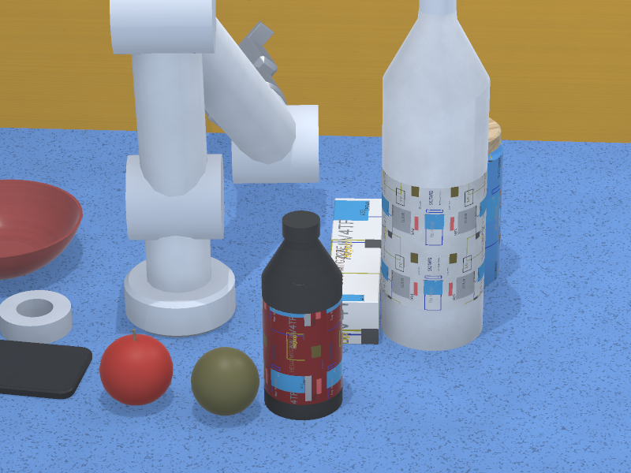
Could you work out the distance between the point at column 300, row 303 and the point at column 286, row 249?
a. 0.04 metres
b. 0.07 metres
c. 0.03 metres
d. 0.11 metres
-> a.
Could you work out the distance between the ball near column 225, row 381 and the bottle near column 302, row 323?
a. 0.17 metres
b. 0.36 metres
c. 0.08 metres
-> c.
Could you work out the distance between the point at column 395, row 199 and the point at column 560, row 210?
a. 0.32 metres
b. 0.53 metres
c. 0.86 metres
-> a.
